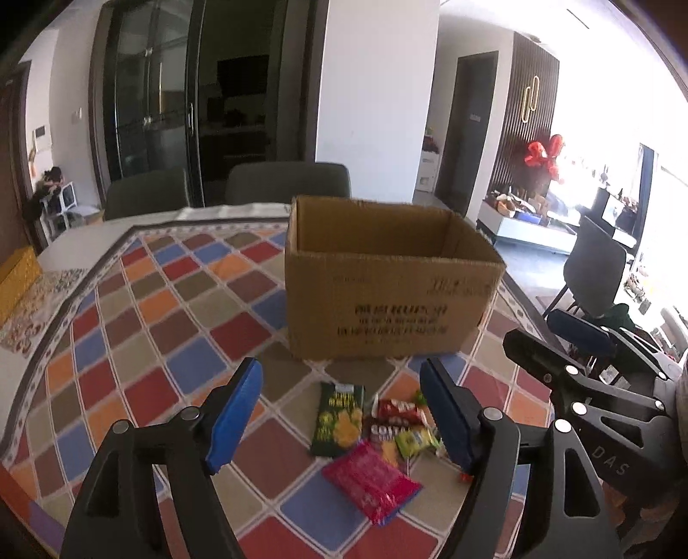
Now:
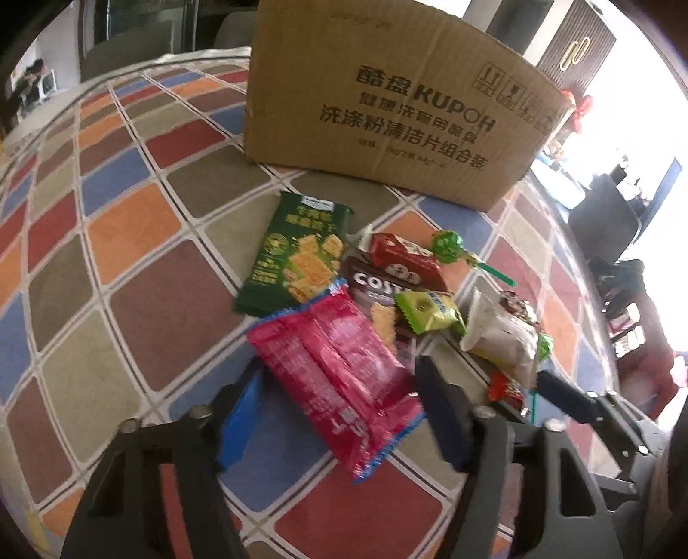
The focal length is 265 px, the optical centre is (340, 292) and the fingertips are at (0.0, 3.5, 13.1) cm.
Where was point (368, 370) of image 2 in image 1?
[378, 477]
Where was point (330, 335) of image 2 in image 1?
[356, 464]
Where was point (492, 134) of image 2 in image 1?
[447, 313]
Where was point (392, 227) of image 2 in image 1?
[391, 390]
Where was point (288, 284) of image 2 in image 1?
[337, 440]
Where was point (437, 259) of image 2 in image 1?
[418, 408]
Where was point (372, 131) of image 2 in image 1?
[369, 335]
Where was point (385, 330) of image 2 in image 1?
[390, 454]
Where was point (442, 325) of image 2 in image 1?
[421, 450]
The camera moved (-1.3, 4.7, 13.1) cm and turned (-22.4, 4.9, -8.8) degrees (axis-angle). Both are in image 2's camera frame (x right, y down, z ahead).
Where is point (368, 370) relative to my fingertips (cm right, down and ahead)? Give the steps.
Same point in image 1: (378, 477)
Lens distortion: too large to triangulate
Depth by eye ≈ 10.8 cm
Right of the camera = (x - centre x) × depth / focal length = (368 - 340) × 10.8 / 265 = 1.1 cm
Down from the camera = (y - centre y) × depth / focal length = (370 - 292) × 10.8 / 265 = 3.2 cm
Offset = (right, down, depth) - fingertips = (1.1, 3.2, 10.8) - (0.0, 3.5, 13.1) = (1.1, -0.3, -2.3) cm
If I closed now, would that point be between the fingertips? yes
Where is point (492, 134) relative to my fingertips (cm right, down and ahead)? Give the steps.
Same point in image 1: (447, 313)
Lens distortion: too large to triangulate
Depth by eye ≈ 14.5 cm
Right of the camera ≈ 11.1 cm
Down from the camera ≈ -11.6 cm
Offset = (right, down, depth) - fingertips = (11.1, -11.6, 14.5) - (0.0, 3.5, 13.1) = (11.1, -15.1, 1.4) cm
If I closed now, would that point be between the fingertips? no
